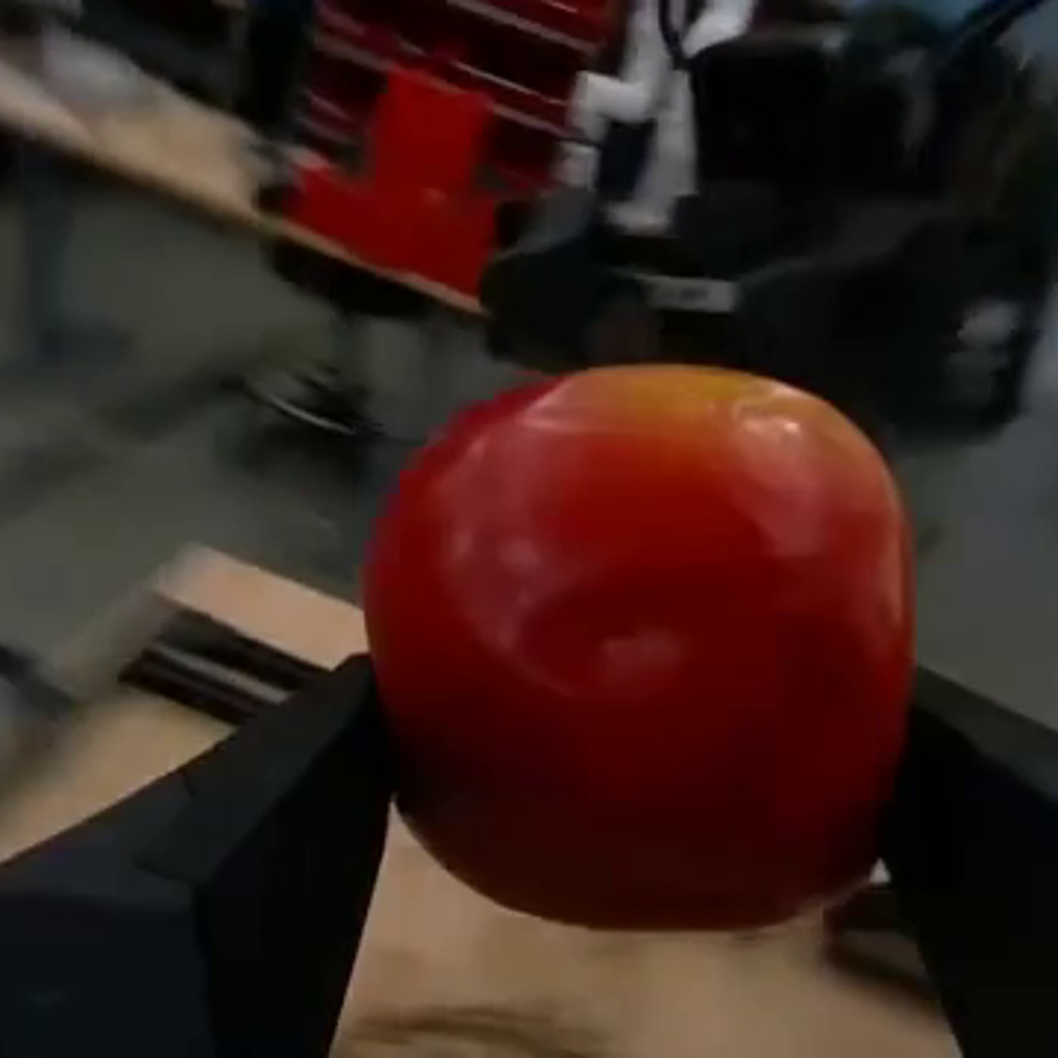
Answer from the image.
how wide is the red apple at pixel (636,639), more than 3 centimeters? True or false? True.
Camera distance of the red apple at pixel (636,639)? 7.8 centimeters.
